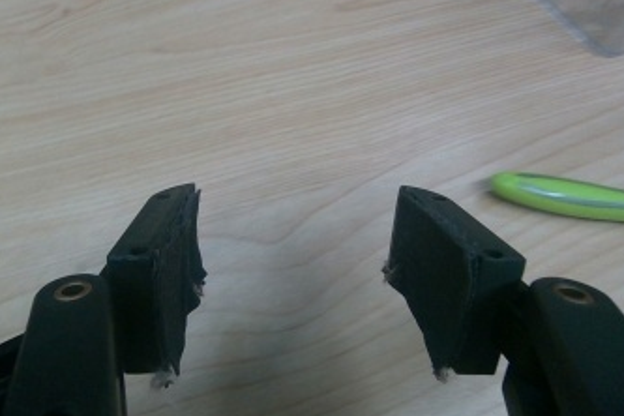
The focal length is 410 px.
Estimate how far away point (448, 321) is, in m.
0.08
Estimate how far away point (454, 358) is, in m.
0.07
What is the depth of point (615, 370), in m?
0.05
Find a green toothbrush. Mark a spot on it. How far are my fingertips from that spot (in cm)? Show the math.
Where the fingertips would meet: pixel (293, 231), depth: about 11.4 cm
Green toothbrush: pixel (566, 197), depth: about 13.5 cm
Ahead = object depth - fingertip depth = 13.5 - 11.4 = 2.1 cm
Right of the fingertips: about 9.4 cm
Down from the fingertips: about -1.0 cm
Distance = sqrt(ahead^2 + right^2 + down^2) = sqrt(2.1^2 + 9.4^2 + (-1.0)^2) = 9.7 cm
